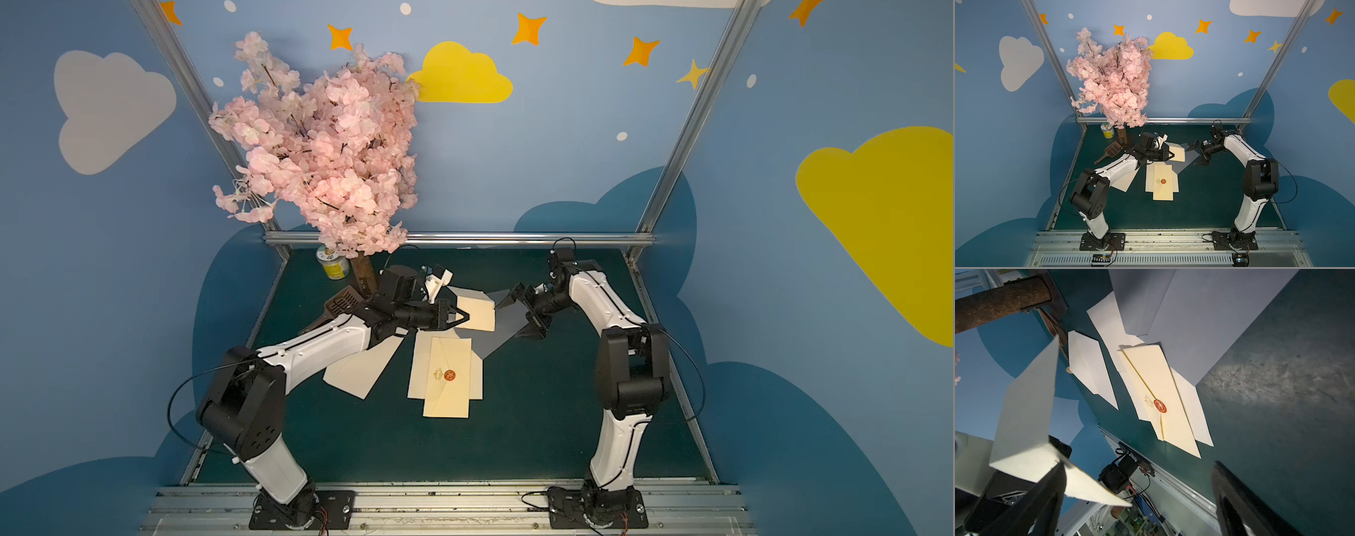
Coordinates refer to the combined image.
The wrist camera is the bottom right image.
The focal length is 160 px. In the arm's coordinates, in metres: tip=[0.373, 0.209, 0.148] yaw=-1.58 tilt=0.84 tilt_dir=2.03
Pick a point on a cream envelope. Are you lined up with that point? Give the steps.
Cream envelope: pixel (1166, 386)
Spot straight below the gripper: (1233, 360)
Error right in the picture ~ -0.067 m
Error up in the picture ~ -0.088 m
Picture right, in the arm's axes = (cos(yaw), sin(yaw)) = (cos(-1.58), sin(-1.58)) = (-0.009, -1.000)
Picture up, in the arm's axes = (-sin(yaw), cos(yaw)) = (1.000, -0.009)
Move = error right * picture right + error up * picture up = -0.067 * (-0.009, -1.000) + (-0.088) * (1.000, -0.009) = (-0.087, 0.068) m
Goal = tip + move = (0.373, 0.209) + (-0.087, 0.068) = (0.286, 0.277) m
Distance to move = sqrt((-0.087)**2 + 0.068**2) = 0.110 m
Lined up (within 0.02 m)? 0.110 >= 0.02, so no
